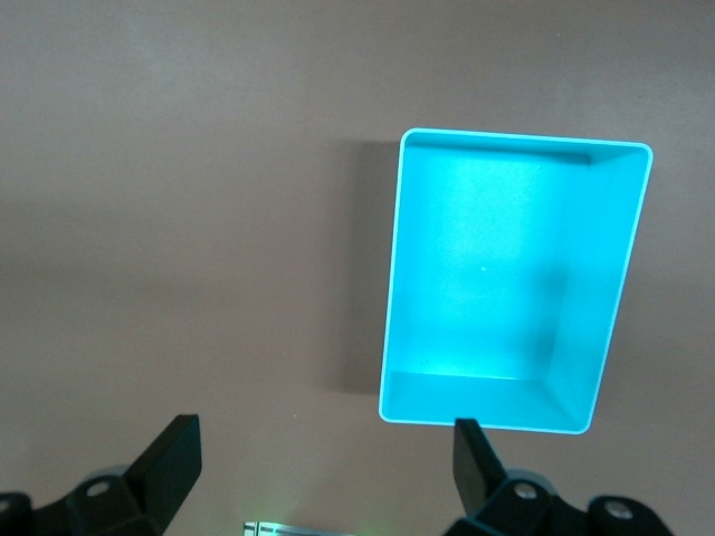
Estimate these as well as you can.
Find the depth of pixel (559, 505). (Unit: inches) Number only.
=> 4.1
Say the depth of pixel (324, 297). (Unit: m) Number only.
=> 0.562
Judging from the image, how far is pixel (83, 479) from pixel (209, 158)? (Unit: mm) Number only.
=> 530
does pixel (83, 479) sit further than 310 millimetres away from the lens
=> Yes.
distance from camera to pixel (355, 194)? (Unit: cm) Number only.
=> 52.7
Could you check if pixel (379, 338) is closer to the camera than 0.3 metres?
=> No.
